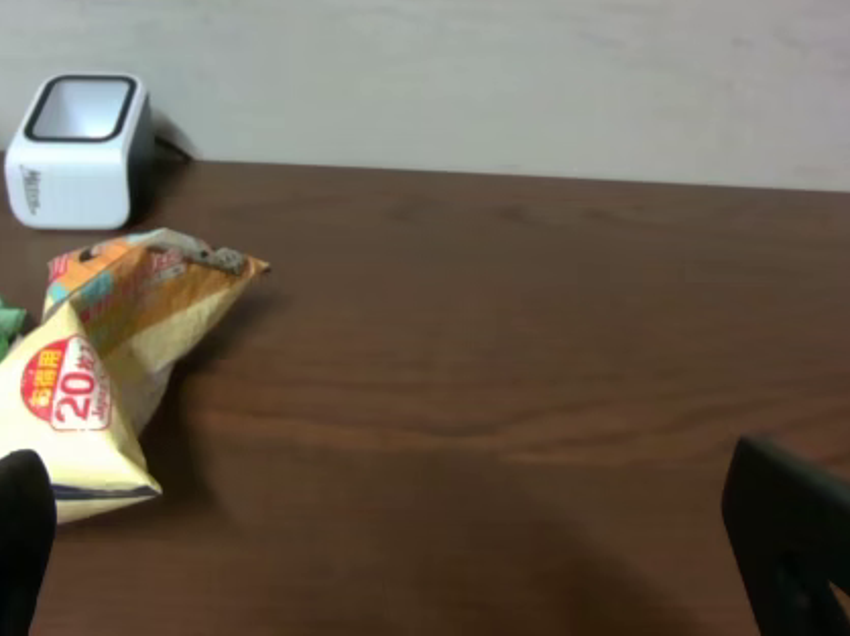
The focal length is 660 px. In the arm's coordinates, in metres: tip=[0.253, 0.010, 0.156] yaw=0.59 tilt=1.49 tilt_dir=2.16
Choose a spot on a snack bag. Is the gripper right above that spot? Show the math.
Snack bag: pixel (37, 405)
Spot straight below the gripper: below the image
Error right in the image ≈ -0.117 m
Error up in the image ≈ 0.110 m
Image right, in the arm's axes = (cos(yaw), sin(yaw)) = (cos(0.59), sin(0.59)) = (0.831, 0.556)
Image up, in the arm's axes = (-sin(yaw), cos(yaw)) = (-0.556, 0.831)
Move = error right × image right + error up × image up = -0.117 × (0.831, 0.556) + 0.110 × (-0.556, 0.831) = (-0.158, 0.026) m
New position = tip + move = (0.253, 0.010) + (-0.158, 0.026) = (0.095, 0.036) m
Length of the move = √((-0.158)² + 0.026²) = 0.160 m
Lined up (within 0.02 m)? 0.160 ≥ 0.02, so no
